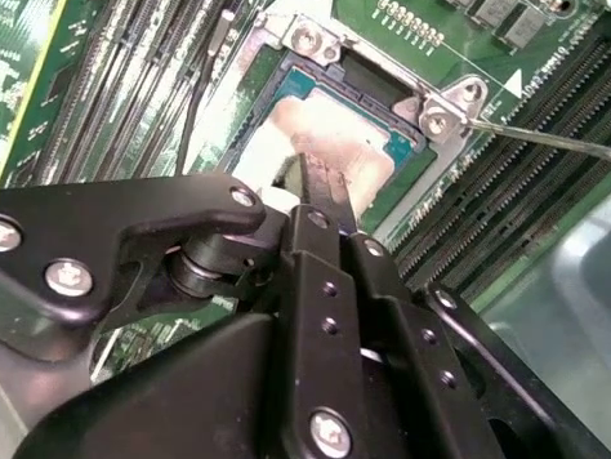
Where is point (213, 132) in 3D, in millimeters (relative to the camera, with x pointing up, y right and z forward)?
(31, -29, 161)

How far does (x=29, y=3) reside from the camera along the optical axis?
140mm

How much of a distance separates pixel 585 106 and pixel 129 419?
15.7 cm

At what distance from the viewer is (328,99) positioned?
15.2 centimetres

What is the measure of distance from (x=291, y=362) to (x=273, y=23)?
105 mm

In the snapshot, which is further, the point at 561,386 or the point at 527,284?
the point at 527,284

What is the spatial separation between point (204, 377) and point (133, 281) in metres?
0.037

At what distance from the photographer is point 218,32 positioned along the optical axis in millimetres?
145

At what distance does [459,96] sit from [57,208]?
4.79 inches

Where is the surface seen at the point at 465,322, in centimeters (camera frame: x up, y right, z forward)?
(-2.1, 3.6, 11.9)

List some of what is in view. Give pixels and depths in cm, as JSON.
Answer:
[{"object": "thin lever rod", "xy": [585, 150], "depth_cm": 11.8}]

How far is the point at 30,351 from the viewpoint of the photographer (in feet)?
0.223

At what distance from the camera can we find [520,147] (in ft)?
0.549

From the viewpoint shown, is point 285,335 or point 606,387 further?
point 606,387

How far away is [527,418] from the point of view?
104mm

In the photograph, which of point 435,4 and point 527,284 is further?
point 527,284

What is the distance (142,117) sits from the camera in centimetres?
15.7

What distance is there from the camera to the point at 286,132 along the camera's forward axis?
6.08 inches
